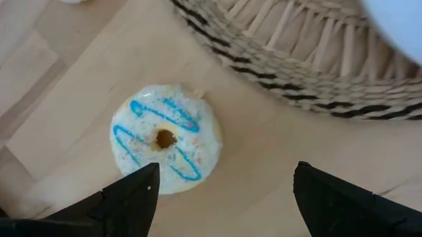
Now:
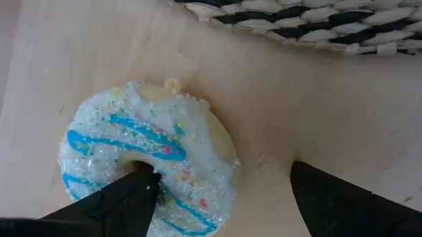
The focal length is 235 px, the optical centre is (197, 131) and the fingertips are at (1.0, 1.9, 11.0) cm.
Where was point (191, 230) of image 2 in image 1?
[187, 175]
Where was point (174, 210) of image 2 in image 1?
[180, 161]
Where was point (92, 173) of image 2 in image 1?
[137, 129]
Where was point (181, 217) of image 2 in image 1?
[183, 166]
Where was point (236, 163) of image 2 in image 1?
[221, 144]
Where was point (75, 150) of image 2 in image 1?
[132, 112]
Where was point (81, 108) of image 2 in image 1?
[144, 89]
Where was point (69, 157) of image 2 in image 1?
[126, 115]
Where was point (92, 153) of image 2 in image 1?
[143, 117]
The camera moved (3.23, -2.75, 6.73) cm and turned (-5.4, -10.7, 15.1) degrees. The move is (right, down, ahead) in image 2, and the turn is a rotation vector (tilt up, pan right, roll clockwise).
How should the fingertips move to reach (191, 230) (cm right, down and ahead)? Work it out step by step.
Match in image 1: (187, 175)
Lens distortion: small
Without the rotation = (187, 175) rotated by (5.4, 10.7, -15.1) degrees = (239, 148)
Shift in y = 148 − 230 = -82 px
Pixels from centre = 148 − 131 = 17 px
Depth = (focal length × move down − pixels from centre × move ahead) / shift = (235 × (-2.75) − 17 × 6.73) / (-82) = (-646.25 − 114.41) / (-82) = -760.66 / (-82) = 9.3 cm
Right of the camera = (x − centre x) × depth / focal length = (191 − 197) × 9.3 / 235 = -0.2 cm
Down from the camera = (y − centre y) × depth / focal length = (230 − 131) × 9.3 / 235 = 3.9 cm
Offset = (right, down, depth) − fingertips = (-0.2, 3.9, 9.3) − (1.0, 1.9, 11.0) = (-1.2, 2.0, -1.7) cm
Would closing now pinch that exact spot? maybe
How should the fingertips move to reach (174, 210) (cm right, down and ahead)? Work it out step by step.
Match in image 1: (180, 161)
Lens distortion: small
Without the rotation = (180, 161) rotated by (5.4, 10.7, -15.1) degrees = (229, 137)
Shift in y = 137 − 210 = -73 px
Pixels from centre = 137 − 131 = 6 px
Depth = (focal length × move down − pixels from centre × move ahead) / shift = (235 × (-2.75) − 6 × 6.73) / (-73) = (-646.25 − 40.38) / (-73) = -686.63 / (-73) = 9.4 cm
Right of the camera = (x − centre x) × depth / focal length = (174 − 197) × 9.4 / 235 = -0.9 cm
Down from the camera = (y − centre y) × depth / focal length = (210 − 131) × 9.4 / 235 = 3.2 cm
Offset = (right, down, depth) − fingertips = (-0.9, 3.2, 9.4) − (1.0, 1.9, 11.0) = (-1.9, 1.3, -1.6) cm
Would closing now pinch that exact spot? yes
